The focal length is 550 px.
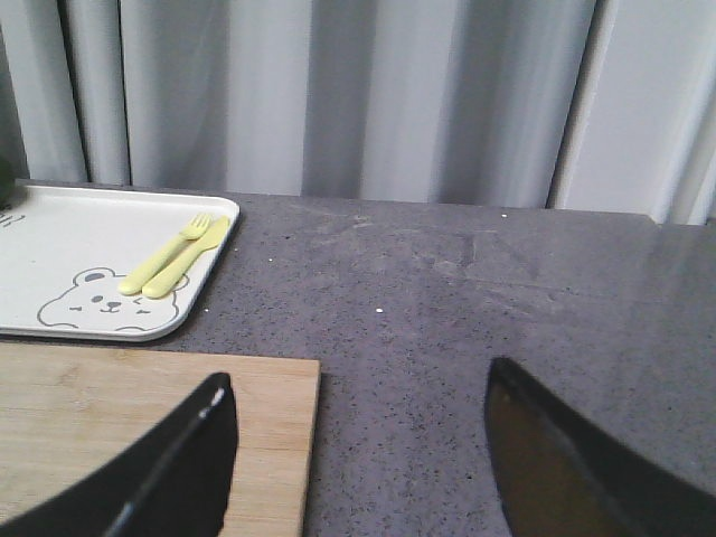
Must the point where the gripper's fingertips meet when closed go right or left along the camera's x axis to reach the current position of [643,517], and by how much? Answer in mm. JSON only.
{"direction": "right", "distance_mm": 29}

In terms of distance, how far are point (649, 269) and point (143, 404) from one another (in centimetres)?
51.4

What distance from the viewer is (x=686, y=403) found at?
0.42 metres

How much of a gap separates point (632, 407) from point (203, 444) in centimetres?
40.2

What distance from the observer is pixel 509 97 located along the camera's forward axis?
0.67 metres

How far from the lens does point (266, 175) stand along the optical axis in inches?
28.76

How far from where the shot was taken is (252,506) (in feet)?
1.00

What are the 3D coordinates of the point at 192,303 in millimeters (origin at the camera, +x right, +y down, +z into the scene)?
(-140, 42, 479)

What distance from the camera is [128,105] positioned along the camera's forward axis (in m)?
0.68

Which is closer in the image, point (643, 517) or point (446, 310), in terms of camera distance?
point (643, 517)

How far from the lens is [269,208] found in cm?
67.7

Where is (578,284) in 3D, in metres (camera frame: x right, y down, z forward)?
(0.226, 0.029, 0.558)

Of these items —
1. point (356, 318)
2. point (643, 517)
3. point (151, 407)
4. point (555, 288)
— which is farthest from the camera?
point (555, 288)

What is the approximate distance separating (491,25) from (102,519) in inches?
25.90

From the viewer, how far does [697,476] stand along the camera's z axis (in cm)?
35.7

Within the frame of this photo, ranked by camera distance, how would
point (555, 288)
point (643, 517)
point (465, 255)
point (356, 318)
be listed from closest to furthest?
point (643, 517) < point (356, 318) < point (555, 288) < point (465, 255)

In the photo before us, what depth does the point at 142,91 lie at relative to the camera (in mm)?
664

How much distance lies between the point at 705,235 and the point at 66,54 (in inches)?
31.11

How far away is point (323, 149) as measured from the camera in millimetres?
702

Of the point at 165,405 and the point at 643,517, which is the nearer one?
the point at 643,517

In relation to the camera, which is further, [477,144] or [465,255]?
[477,144]

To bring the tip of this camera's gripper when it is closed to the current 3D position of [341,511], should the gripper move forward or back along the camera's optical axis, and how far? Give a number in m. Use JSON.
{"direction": "forward", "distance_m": 0.205}

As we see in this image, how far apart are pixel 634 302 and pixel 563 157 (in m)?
0.23

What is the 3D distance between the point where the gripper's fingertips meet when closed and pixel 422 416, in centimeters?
29.0

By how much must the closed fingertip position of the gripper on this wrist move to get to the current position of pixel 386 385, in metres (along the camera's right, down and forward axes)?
(0.021, 0.066, 0.300)

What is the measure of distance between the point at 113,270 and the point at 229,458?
0.47m

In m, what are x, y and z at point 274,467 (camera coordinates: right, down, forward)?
(-0.047, 0.125, 0.328)
